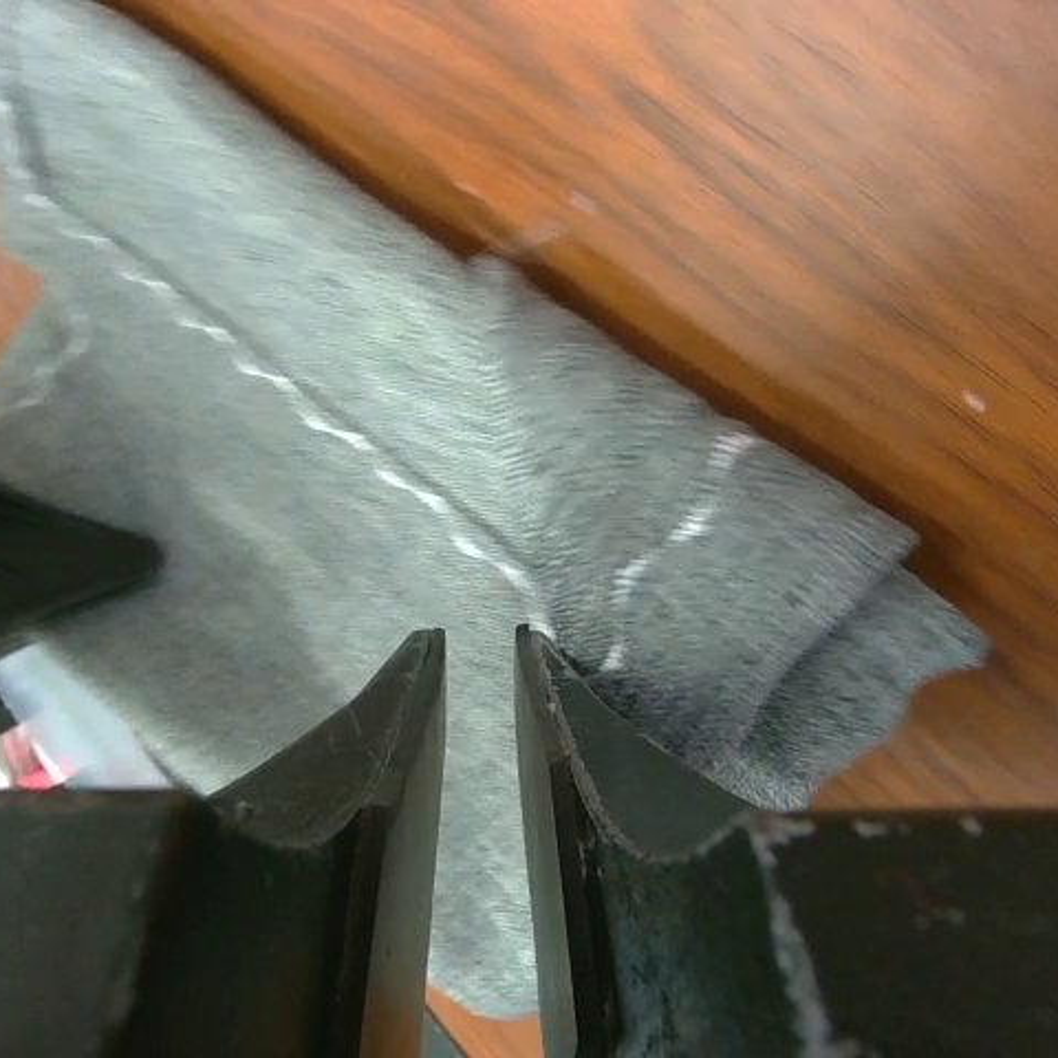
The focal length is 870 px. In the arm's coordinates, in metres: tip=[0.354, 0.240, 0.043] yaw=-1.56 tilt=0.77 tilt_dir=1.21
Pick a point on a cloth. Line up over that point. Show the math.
Cloth: at (371, 441)
Spot straight below the gripper: (590, 562)
Error right in the picture ≈ -0.054 m
Error up in the picture ≈ 0.010 m
Picture right, in the arm's axes = (cos(yaw), sin(yaw)) = (cos(-1.56), sin(-1.56)) = (0.011, -1.000)
Picture up, in the arm's axes = (-sin(yaw), cos(yaw)) = (1.000, 0.011)
Move = error right × picture right + error up × picture up = -0.054 × (0.011, -1.000) + 0.010 × (1.000, 0.011) = (0.009, 0.054) m
New position = tip + move = (0.354, 0.240) + (0.009, 0.054) = (0.363, 0.294) m
Length of the move = √(0.009² + 0.054²) = 0.055 m
Lined up to begin with (within 0.02 m)? 0.055 ≥ 0.02, so no
